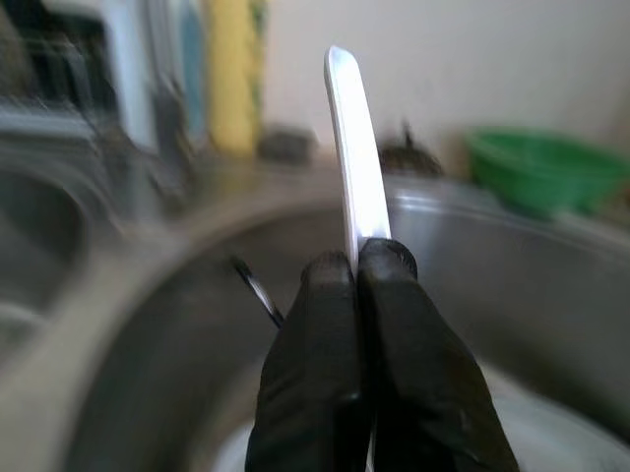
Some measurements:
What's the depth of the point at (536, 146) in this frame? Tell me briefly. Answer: Maybe 15.6in.
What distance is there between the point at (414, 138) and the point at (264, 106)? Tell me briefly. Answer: Just about 6.1in.
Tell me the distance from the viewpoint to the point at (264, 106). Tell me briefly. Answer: The point at (264, 106) sits about 15.2in away.
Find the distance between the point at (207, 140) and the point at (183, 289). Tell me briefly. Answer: Best guess: 6.7in.
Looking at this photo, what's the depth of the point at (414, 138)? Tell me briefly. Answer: The camera is 15.9in from the point at (414, 138).
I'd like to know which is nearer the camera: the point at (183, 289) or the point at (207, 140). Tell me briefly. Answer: Pretty sure it's the point at (183, 289).
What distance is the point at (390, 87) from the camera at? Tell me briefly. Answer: It's 15.0in away.
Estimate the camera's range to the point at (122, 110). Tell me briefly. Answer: Its depth is about 13.5in.
